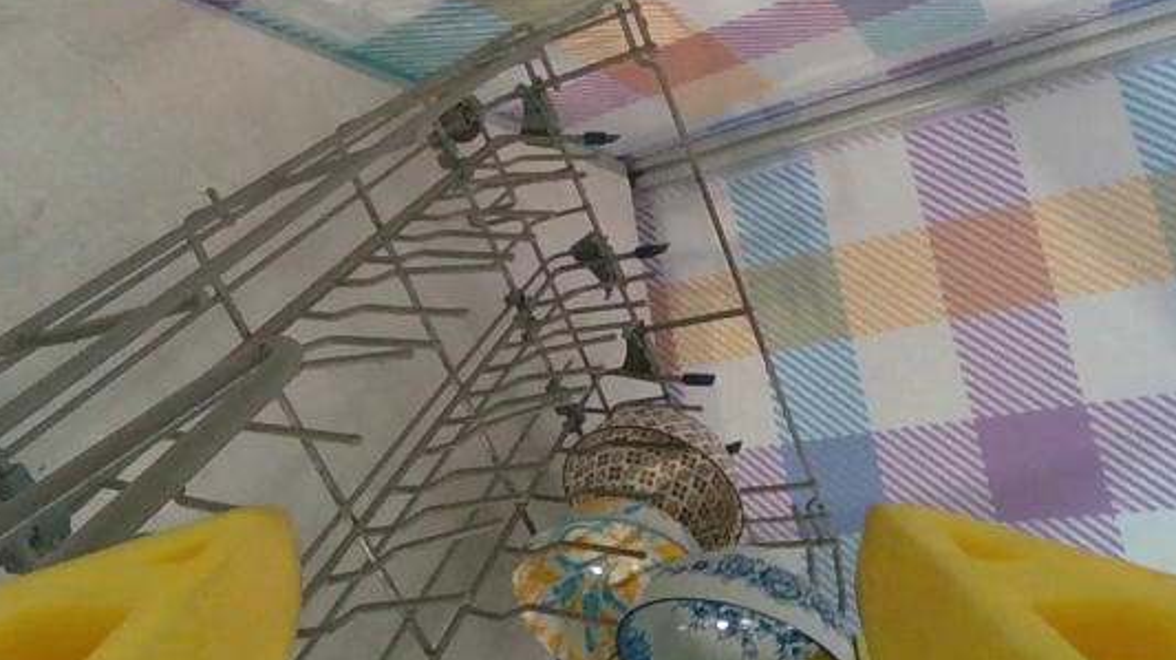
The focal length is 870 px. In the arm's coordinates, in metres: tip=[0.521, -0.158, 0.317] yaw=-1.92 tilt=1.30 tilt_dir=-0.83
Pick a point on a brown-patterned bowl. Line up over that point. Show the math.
Brown-patterned bowl: at (654, 464)
Where the gripper would land: left of the image
Error right in the image ≈ 0.376 m
Error up in the image ≈ 0.135 m
Image right, in the arm's axes = (cos(yaw), sin(yaw)) = (cos(-1.92), sin(-1.92)) = (-0.342, -0.940)
Image up, in the arm's axes = (-sin(yaw), cos(yaw)) = (0.940, -0.342)
Move = error right × image right + error up × image up = 0.376 × (-0.342, -0.940) + 0.135 × (0.940, -0.342) = (-0.002, -0.400) m
Goal = tip + move = (0.521, -0.158) + (-0.002, -0.400) = (0.519, -0.558) m
Length of the move = √((-0.002)² + (-0.400)²) = 0.400 m
Lined up to begin with (within 0.02 m)? 0.400 ≥ 0.02, so no
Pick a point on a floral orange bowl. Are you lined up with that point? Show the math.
Floral orange bowl: at (583, 579)
Where the gripper would land: left of the image
Error right in the image ≈ 0.336 m
Error up in the image ≈ 0.067 m
Image right, in the arm's axes = (cos(yaw), sin(yaw)) = (cos(-1.92), sin(-1.92)) = (-0.342, -0.940)
Image up, in the arm's axes = (-sin(yaw), cos(yaw)) = (0.940, -0.342)
Move = error right × image right + error up × image up = 0.336 × (-0.342, -0.940) + 0.067 × (0.940, -0.342) = (-0.052, -0.339) m
Goal = tip + move = (0.521, -0.158) + (-0.052, -0.339) = (0.469, -0.497) m
Length of the move = √((-0.052)² + (-0.339)²) = 0.343 m
Lined up (within 0.02 m)? 0.343 ≥ 0.02, so no
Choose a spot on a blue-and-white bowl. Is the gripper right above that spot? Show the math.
Blue-and-white bowl: at (735, 654)
Where the gripper would land: left of the image
Error right in the image ≈ 0.339 m
Error up in the image ≈ 0.027 m
Image right, in the arm's axes = (cos(yaw), sin(yaw)) = (cos(-1.92), sin(-1.92)) = (-0.342, -0.940)
Image up, in the arm's axes = (-sin(yaw), cos(yaw)) = (0.940, -0.342)
Move = error right × image right + error up × image up = 0.339 × (-0.342, -0.940) + 0.027 × (0.940, -0.342) = (-0.091, -0.328) m
Goal = tip + move = (0.521, -0.158) + (-0.091, -0.328) = (0.430, -0.486) m
Length of the move = √((-0.091)² + (-0.328)²) = 0.340 m
Lined up (within 0.02 m)? 0.340 ≥ 0.02, so no
